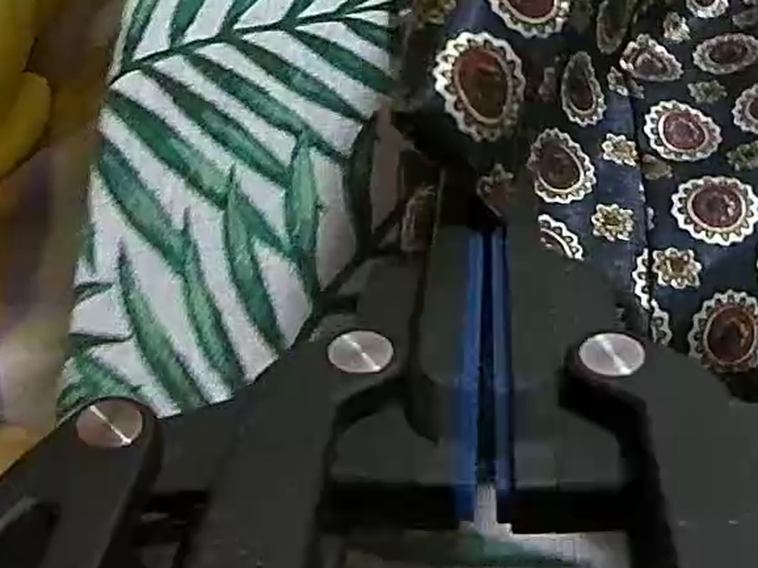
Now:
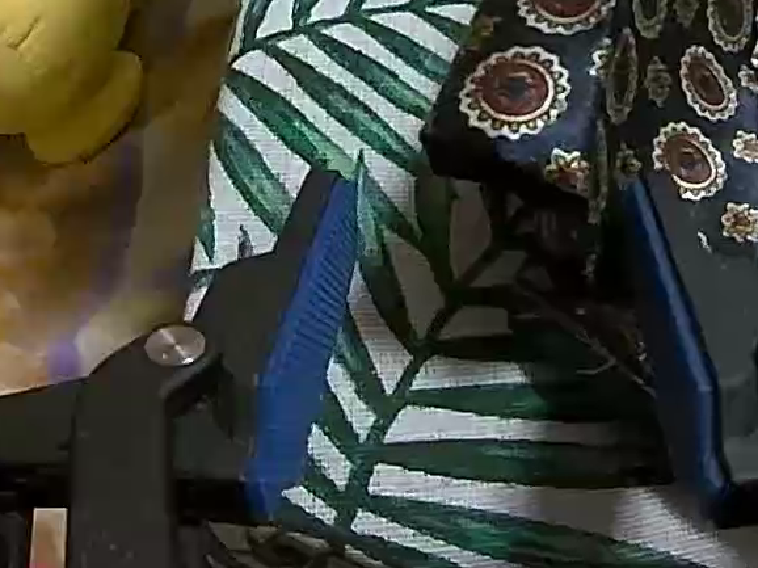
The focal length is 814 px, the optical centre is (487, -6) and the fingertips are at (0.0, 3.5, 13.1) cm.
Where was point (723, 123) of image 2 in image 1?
[592, 128]
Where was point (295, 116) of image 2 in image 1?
[170, 134]
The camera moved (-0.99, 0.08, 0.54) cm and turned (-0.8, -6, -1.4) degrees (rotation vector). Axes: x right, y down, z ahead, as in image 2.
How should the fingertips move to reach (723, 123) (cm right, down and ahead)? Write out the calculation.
Match in image 1: (592, 128)
Lens distortion: too large to triangulate
Depth ≈ 13.6 cm
Right of the camera ≈ 4.1 cm
Down from the camera ≈ 2.3 cm
Offset = (right, down, depth) - fingertips = (4.1, 2.3, 13.6) - (0.0, 3.5, 13.1) = (4.1, -1.2, 0.5) cm
Is that point where the fingertips would close? maybe
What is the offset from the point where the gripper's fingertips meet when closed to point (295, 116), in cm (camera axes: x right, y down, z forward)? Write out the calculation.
Match in image 1: (170, 134)
Lens distortion: too large to triangulate
Depth ≈ 14.1 cm
Right of the camera = (x - centre x) · depth / focal length = (295 - 487) · 14.1 / 814 = -3.3 cm
Down from the camera = (y - centre y) · depth / focal length = (116 - (-6)) · 14.1 / 814 = 2.1 cm
Offset = (right, down, depth) - fingertips = (-3.3, 2.1, 14.1) - (0.0, 3.5, 13.1) = (-3.3, -1.4, 1.0) cm
Is that point where the fingertips would close? maybe
